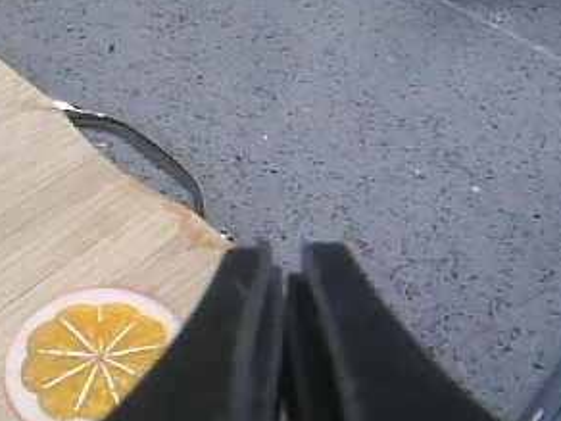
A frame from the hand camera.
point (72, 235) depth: 13.7 inches
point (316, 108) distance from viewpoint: 16.8 inches
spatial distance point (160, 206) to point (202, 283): 1.5 inches
